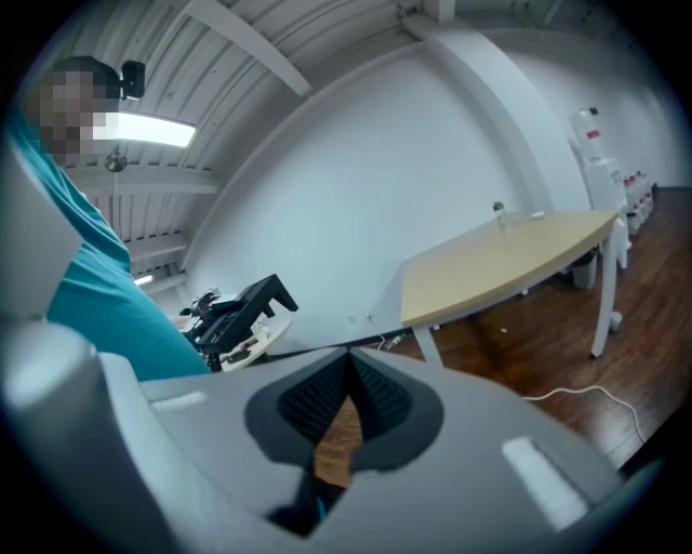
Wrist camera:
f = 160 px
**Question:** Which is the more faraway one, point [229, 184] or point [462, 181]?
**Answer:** point [229, 184]

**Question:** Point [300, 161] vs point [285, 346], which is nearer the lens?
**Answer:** point [300, 161]

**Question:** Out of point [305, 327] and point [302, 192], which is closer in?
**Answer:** point [302, 192]

